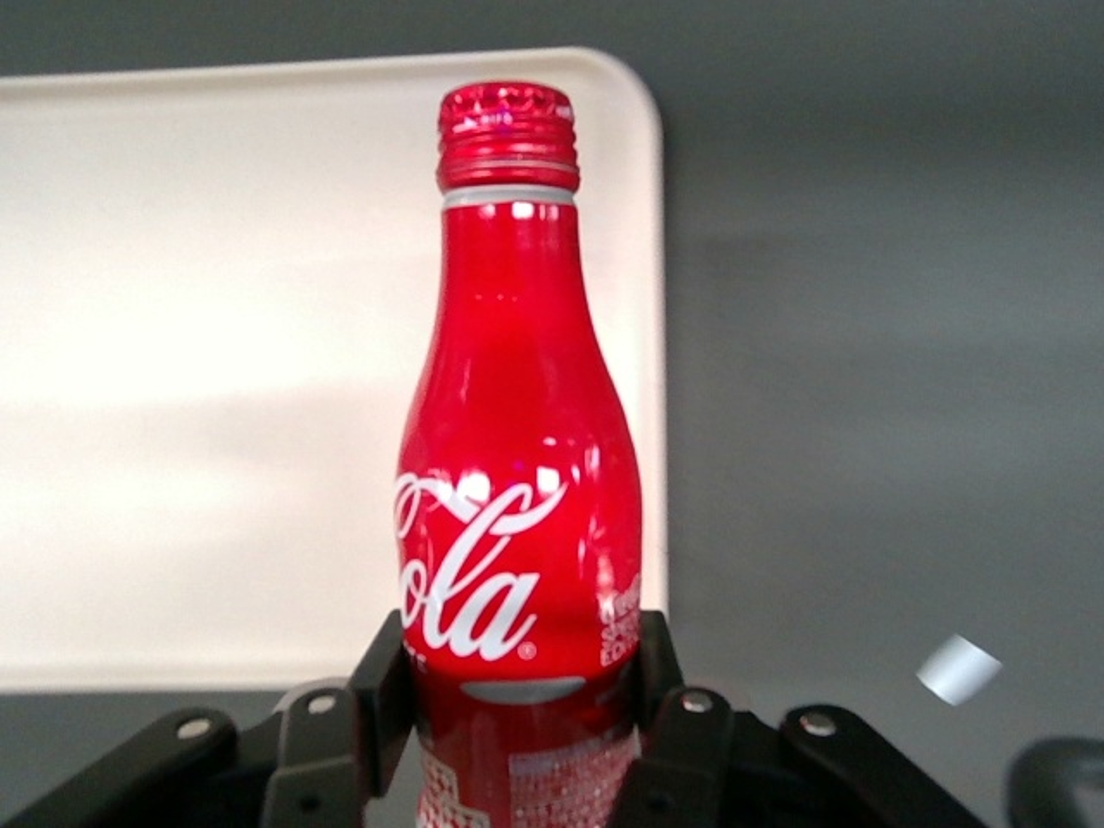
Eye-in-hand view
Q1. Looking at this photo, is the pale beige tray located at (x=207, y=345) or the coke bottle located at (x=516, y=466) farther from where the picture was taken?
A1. the pale beige tray

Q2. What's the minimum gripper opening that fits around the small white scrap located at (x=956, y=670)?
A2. about 1.2 inches

